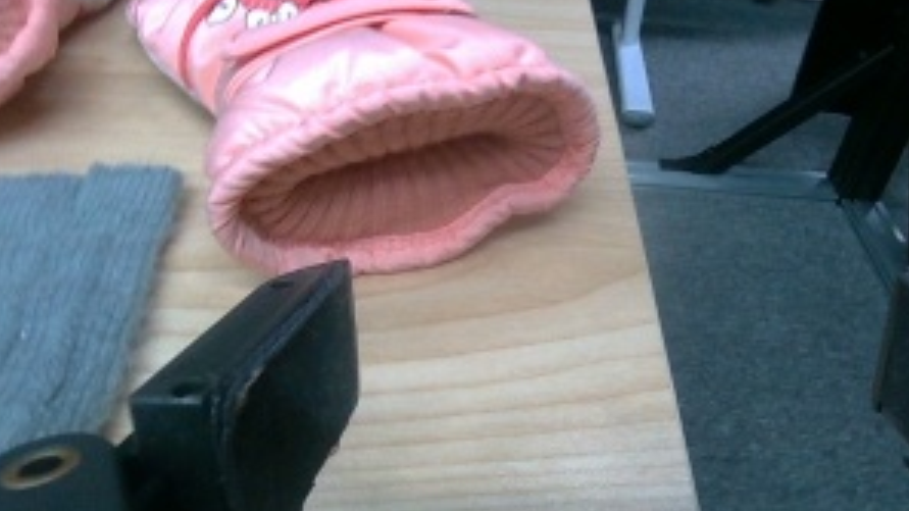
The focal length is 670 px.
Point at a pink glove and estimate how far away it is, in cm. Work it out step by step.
Location: (408, 130)
Opposite edges: (210, 152), (511, 33)
Apparent span = √((511 - 210)² + (152 - 33)²) = 324 px
True span ≈ 7.5 cm
Distance = focal length × true span / apparent span = 670 × 7.5 / 324 = 15.5 cm
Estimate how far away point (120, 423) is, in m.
0.138
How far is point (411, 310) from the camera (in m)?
0.168
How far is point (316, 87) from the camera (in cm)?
14.4
